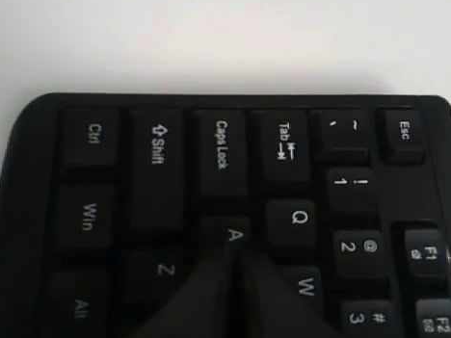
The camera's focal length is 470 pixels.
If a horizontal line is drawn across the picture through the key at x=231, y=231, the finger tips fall below it.
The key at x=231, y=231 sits 2 cm from the gripper's fingertips.
